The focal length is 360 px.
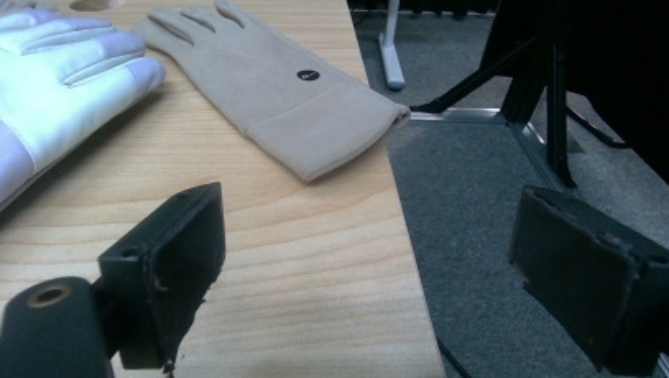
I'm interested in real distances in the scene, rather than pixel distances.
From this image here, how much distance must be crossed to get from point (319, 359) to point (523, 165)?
1.177 meters

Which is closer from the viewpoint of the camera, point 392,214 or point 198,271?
point 198,271

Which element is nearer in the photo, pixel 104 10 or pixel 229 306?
pixel 229 306

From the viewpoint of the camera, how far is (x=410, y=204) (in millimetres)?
979

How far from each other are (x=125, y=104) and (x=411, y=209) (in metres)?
0.844

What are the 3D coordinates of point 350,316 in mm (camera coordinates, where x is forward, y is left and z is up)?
(128, -6, -46)

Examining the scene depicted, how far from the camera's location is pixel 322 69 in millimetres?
232

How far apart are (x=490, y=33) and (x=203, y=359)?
53.75 inches

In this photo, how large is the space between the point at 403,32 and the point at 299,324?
6.440ft

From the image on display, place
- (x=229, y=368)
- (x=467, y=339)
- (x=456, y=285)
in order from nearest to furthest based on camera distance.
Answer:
1. (x=229, y=368)
2. (x=467, y=339)
3. (x=456, y=285)

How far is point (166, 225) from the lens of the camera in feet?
0.229

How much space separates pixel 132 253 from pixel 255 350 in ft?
0.237

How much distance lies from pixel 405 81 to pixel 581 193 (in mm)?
758

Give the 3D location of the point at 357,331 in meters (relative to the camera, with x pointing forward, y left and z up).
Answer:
(0.124, -0.008, -0.049)

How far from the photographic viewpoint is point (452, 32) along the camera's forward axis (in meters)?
1.874

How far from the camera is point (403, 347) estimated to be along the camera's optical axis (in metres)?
0.121

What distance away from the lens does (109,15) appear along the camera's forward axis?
328 mm

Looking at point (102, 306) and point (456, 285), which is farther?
point (456, 285)

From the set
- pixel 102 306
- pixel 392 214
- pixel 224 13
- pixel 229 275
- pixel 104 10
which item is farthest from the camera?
pixel 104 10

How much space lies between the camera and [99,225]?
15.2 cm

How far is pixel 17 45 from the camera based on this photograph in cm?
18.1

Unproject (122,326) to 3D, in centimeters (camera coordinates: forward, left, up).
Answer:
(6.3, 3.8, -2.4)

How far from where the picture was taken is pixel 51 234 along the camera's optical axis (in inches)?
5.85
